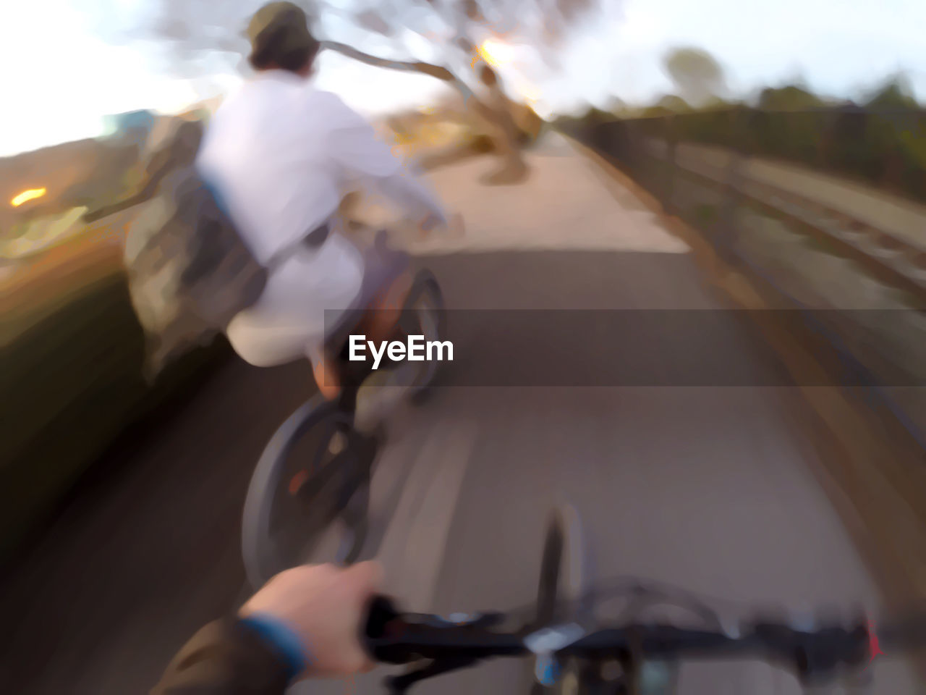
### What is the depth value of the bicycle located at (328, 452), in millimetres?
Approximately 1584 mm

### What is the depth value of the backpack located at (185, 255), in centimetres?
Approximately 118 cm

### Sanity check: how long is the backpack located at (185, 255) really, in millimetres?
Approximately 433 mm

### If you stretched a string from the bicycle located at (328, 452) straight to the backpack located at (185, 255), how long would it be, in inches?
Approximately 25 in

